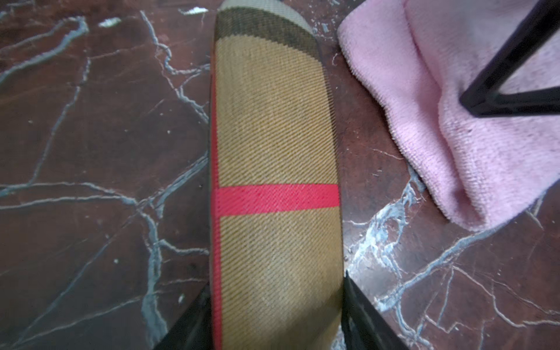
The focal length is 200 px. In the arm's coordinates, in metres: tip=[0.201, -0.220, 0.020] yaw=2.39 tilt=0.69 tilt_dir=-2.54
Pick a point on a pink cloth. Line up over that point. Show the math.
Pink cloth: at (418, 47)
Spot straight below the gripper: (279, 284)
Error right in the image ≈ 0.100 m
Error up in the image ≈ 0.140 m
Image right, in the arm's axes = (cos(yaw), sin(yaw)) = (cos(2.39), sin(2.39)) = (-0.731, 0.683)
Image up, in the arm's axes = (-sin(yaw), cos(yaw)) = (-0.683, -0.731)
Move = error right × image right + error up × image up = 0.100 × (-0.731, 0.683) + 0.140 × (-0.683, -0.731) = (-0.169, -0.034) m
Target = tip + move = (0.201, -0.220) + (-0.169, -0.034) = (0.032, -0.254) m
Distance to move = √((-0.169)² + (-0.034)²) = 0.172 m
Lined up already (within 0.02 m)? 0.172 ≥ 0.02, so no
